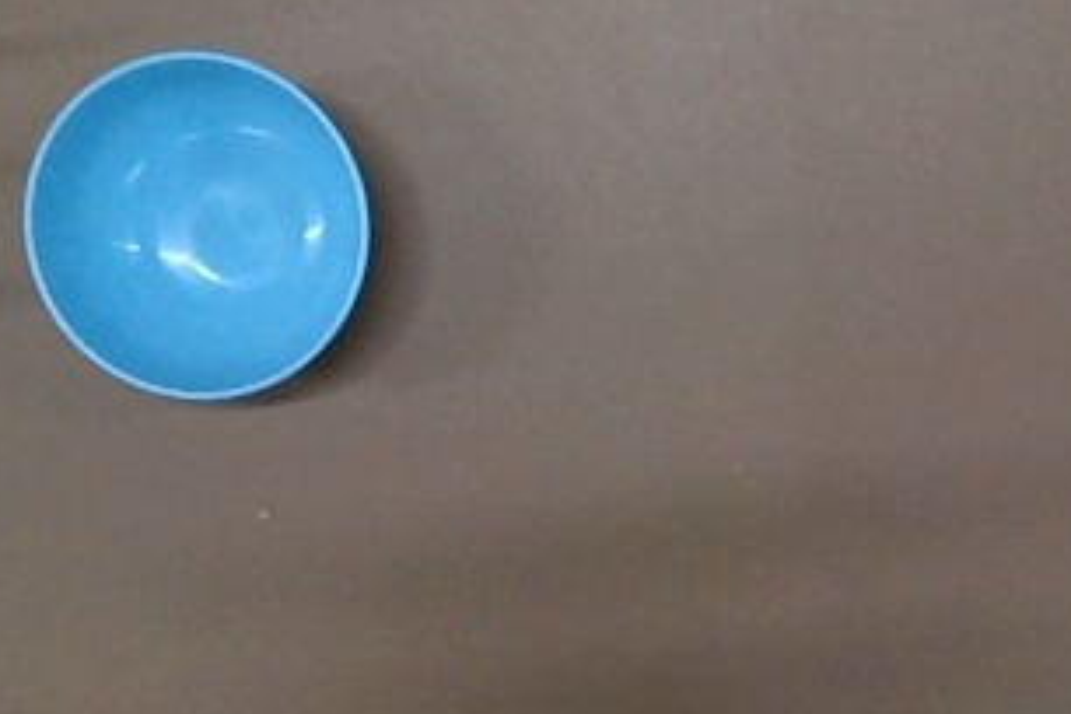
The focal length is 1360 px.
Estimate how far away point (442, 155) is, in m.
0.570
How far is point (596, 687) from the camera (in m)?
0.592
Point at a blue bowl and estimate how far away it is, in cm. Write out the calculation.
Location: (194, 190)
Edge pixels: (26, 225), (369, 225)
Apparent span = 369 - 26 = 343 px
Physical span ≈ 13.0 cm
Depth = focal length · physical span / apparent span = 1360 · 13.0 / 343 = 51.5 cm
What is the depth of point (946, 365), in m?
0.577
